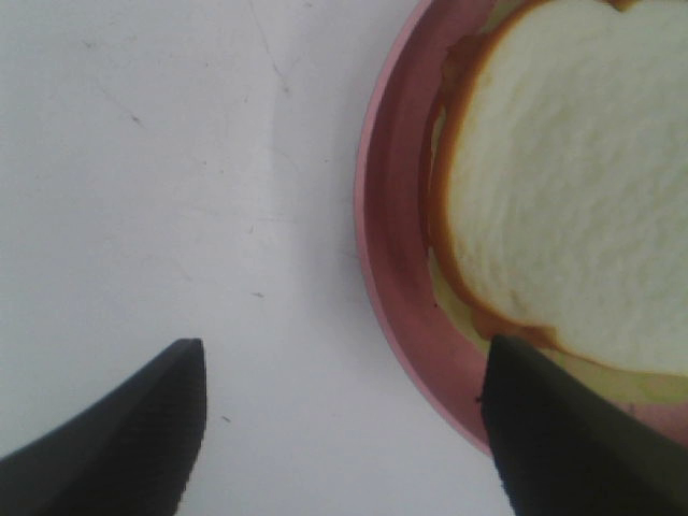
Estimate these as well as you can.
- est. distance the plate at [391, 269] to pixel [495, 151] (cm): 6
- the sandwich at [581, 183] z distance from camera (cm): 15
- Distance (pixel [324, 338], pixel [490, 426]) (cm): 11
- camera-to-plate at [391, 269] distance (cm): 20
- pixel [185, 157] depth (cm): 21
